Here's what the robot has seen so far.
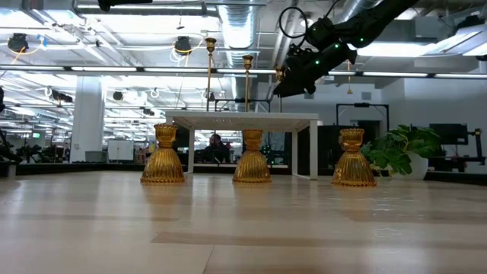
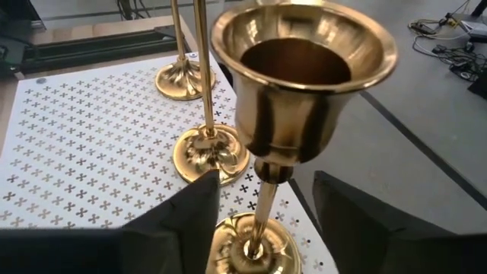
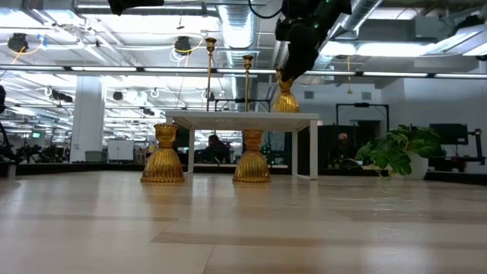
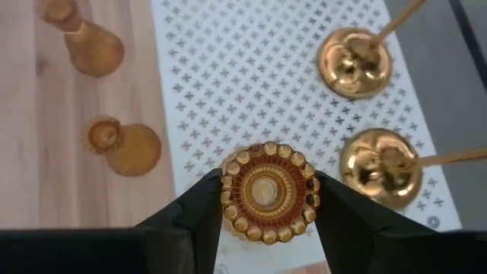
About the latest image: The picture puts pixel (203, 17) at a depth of 8.4 inches.
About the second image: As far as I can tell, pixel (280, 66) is 2.5 inches from the camera.
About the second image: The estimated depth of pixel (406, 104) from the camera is 72.3 inches.
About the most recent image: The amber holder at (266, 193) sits 3.7 inches from the camera.
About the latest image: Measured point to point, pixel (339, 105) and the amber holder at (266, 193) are 5.7 inches apart.
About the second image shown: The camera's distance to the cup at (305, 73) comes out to 2.5 inches.
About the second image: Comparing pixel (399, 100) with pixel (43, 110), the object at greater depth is pixel (399, 100).
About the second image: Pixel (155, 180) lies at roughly 7.9 inches from the camera.
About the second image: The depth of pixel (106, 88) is 10.5 inches.
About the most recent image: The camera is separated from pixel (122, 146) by 10.0 inches.
